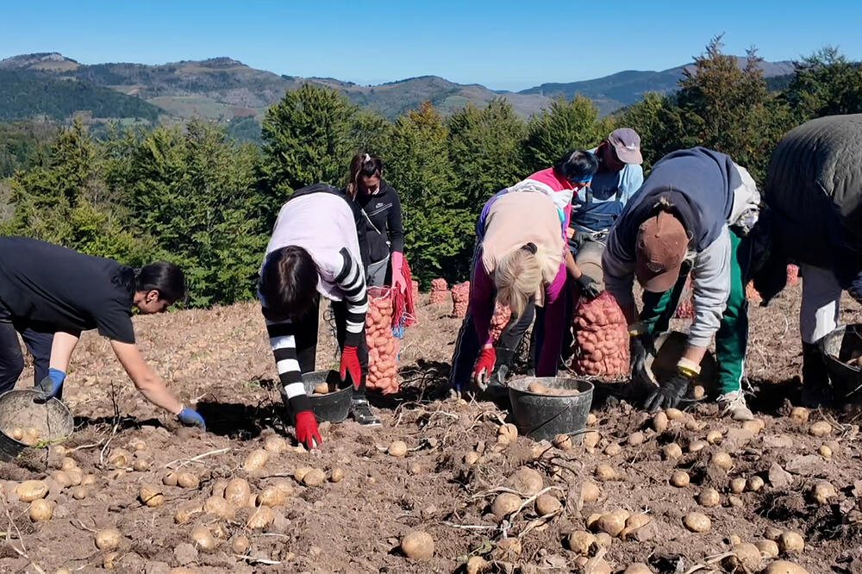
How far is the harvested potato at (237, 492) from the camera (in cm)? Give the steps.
Edges: (237, 477), (237, 507)
Actual span ≈ 12.6 cm
Span in pixels = 507 − 477 = 30 px
Focal length ≈ 740 px
Distance from the camera = focal length × actual span ÷ span in pixels = 740 × 12.6 ÷ 30 = 310.8 cm
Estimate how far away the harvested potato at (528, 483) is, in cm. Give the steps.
Edges: (514, 472), (540, 490)
Actual span ≈ 13.5 cm
Span in pixels = √((540 − 514)² + (490 − 472)²) = 32 px
Distance from the camera = focal length × actual span ÷ span in pixels = 740 × 13.5 ÷ 32 = 312.2 cm
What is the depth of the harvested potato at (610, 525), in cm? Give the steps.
Edges: (596, 524), (625, 524)
Actual span ≈ 11.0 cm
Span in pixels = 625 − 596 = 29 px
Distance from the camera = focal length × actual span ÷ span in pixels = 740 × 11.0 ÷ 29 = 280.7 cm
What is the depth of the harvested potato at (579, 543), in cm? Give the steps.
Edges: (567, 539), (595, 539)
Actual span ≈ 10.3 cm
Span in pixels = 595 − 567 = 28 px
Distance from the camera = focal length × actual span ÷ span in pixels = 740 × 10.3 ÷ 28 = 272.2 cm
